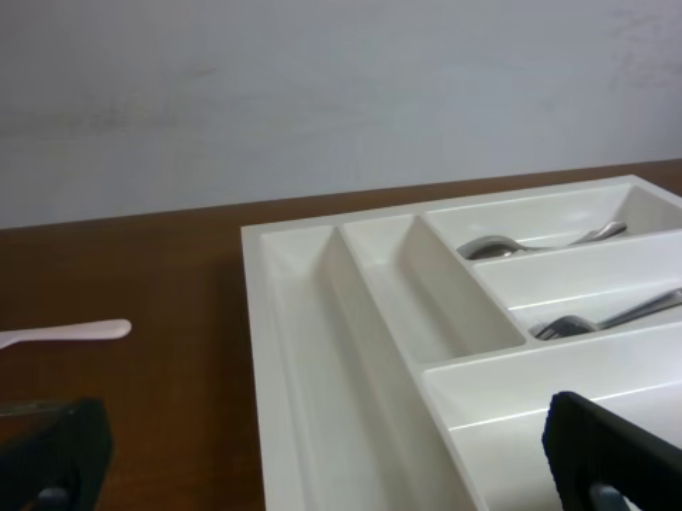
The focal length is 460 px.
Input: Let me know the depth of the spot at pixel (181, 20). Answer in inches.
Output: 19.7 inches
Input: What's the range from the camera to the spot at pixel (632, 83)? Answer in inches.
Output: 24.9 inches
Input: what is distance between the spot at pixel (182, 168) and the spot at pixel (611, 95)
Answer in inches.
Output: 23.0 inches
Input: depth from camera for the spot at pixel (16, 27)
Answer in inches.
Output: 18.7 inches
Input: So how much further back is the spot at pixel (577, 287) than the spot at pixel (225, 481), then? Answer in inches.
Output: 5.3 inches
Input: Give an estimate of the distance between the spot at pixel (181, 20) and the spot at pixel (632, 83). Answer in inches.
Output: 23.2 inches
